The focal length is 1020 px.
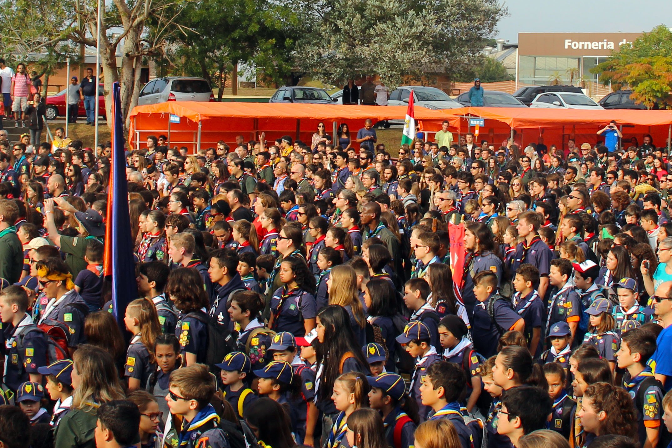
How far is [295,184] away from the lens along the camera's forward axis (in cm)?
1375

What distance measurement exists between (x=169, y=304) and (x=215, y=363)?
23.3 inches

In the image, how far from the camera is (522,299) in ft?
24.1

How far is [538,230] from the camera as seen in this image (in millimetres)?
8892

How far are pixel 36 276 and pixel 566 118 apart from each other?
1650 centimetres

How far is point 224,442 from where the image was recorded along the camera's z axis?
15.1 ft

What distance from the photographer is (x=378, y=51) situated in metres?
39.1

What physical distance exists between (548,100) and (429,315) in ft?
80.4

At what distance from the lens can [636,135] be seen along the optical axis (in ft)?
77.8

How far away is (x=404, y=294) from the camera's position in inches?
288

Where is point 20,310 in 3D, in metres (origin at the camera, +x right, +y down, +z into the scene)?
(-1.92, 0.51, 6.45)

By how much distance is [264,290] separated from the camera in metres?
7.91

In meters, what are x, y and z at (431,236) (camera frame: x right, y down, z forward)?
(0.81, 0.10, 8.67)

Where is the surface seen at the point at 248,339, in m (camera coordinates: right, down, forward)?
(-0.50, 0.65, 6.03)

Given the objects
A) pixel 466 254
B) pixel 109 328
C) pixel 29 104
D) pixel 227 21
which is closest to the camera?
pixel 109 328

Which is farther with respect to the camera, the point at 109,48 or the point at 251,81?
the point at 251,81

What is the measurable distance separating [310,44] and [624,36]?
36650mm

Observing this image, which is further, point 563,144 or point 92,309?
point 563,144

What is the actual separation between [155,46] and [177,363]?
87.8ft

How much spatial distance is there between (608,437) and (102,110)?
31.1m

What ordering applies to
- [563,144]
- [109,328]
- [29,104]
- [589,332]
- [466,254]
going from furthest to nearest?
1. [29,104]
2. [563,144]
3. [466,254]
4. [589,332]
5. [109,328]

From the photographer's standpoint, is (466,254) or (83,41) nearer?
(466,254)

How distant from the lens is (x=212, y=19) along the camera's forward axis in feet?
119
